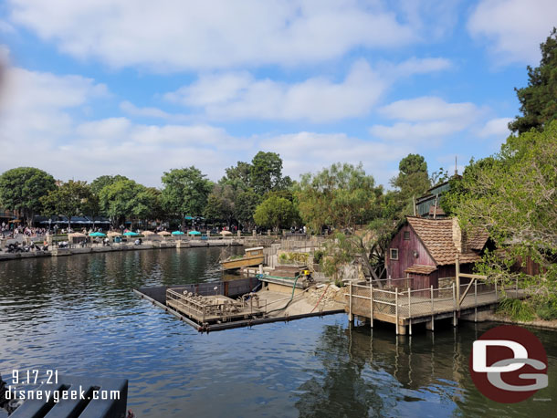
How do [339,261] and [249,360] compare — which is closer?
[249,360]

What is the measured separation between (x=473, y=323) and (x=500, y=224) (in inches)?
407

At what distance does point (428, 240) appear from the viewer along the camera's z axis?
29.9 metres

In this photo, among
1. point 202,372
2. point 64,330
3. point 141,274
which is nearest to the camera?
point 202,372

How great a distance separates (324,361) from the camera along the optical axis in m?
21.8

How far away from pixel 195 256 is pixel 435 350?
58199 millimetres

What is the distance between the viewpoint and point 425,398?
1736cm

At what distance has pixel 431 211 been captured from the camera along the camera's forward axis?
46.8 metres

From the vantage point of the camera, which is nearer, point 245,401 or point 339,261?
point 245,401

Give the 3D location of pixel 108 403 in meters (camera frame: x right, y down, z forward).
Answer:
(-2.51, 2.88, 5.76)

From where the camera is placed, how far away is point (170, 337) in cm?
2592

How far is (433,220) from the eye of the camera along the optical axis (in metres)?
32.5

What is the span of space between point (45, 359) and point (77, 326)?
6626 mm

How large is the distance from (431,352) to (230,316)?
530 inches

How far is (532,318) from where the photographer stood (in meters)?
27.5

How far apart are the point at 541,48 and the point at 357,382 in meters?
61.0

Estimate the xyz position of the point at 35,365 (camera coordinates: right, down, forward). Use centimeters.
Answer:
(-1330, 856, 2131)

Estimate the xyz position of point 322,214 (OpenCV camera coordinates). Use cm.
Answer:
(412, 55, 3631)

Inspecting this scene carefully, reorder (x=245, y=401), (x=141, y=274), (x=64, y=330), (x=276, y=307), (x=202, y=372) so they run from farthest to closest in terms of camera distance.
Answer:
(x=141, y=274), (x=276, y=307), (x=64, y=330), (x=202, y=372), (x=245, y=401)

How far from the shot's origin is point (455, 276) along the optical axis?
29.8 metres

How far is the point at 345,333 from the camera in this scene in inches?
1056

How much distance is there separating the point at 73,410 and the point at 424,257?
2788 cm

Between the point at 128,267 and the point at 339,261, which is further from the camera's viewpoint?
the point at 128,267
